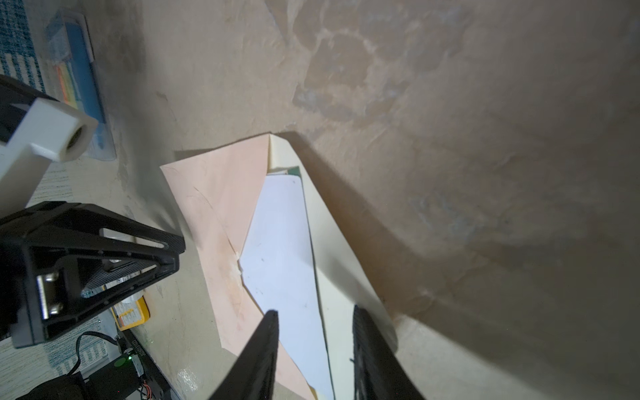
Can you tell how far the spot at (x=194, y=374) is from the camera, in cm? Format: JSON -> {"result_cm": 27}
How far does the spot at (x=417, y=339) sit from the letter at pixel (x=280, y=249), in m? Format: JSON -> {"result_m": 0.08}
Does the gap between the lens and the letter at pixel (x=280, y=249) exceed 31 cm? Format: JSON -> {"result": false}
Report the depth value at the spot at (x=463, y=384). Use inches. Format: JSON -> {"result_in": 4}
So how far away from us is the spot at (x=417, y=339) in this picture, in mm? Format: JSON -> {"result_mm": 99}
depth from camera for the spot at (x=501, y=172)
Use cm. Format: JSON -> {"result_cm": 7}
